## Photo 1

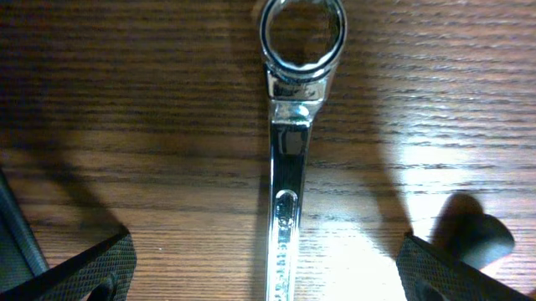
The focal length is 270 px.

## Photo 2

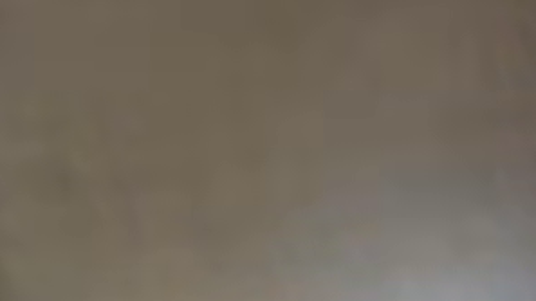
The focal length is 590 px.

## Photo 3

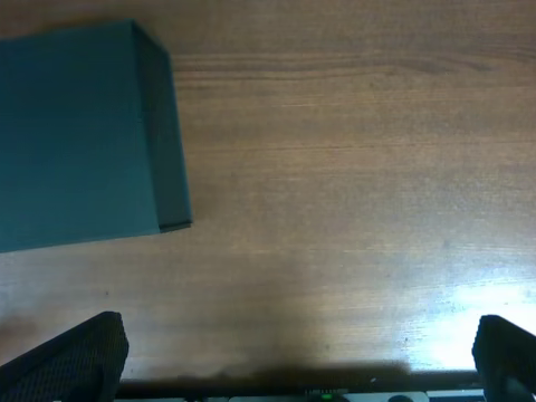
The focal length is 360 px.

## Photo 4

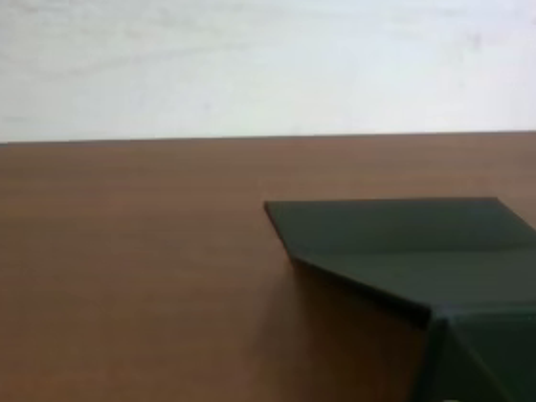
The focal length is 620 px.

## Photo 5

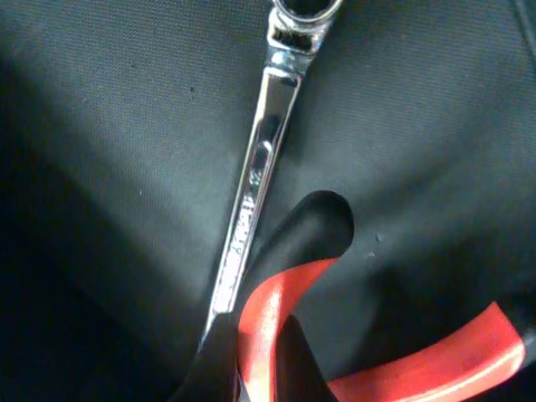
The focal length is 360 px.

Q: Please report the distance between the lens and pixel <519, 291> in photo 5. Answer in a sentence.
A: I'd estimate 13.4 cm.
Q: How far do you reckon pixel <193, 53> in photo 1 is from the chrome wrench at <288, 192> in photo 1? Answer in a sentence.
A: It's about 4.7 cm.
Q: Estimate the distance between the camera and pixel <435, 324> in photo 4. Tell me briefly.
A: Somewhere near 29.3 cm.
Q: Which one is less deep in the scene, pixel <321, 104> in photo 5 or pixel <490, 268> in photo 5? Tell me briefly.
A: Pixel <321, 104> in photo 5.
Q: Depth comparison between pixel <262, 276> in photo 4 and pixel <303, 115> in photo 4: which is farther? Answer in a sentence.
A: Pixel <303, 115> in photo 4 is further away.
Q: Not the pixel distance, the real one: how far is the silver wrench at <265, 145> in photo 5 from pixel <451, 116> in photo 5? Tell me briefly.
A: Roughly 5.5 cm in a straight line.
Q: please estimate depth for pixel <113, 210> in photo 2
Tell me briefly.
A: About 33.1 cm from the camera.
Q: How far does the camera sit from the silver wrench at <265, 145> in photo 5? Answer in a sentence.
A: The silver wrench at <265, 145> in photo 5 sits about 11.3 cm away.
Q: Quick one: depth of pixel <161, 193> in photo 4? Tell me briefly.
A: 54.4 cm from the camera.
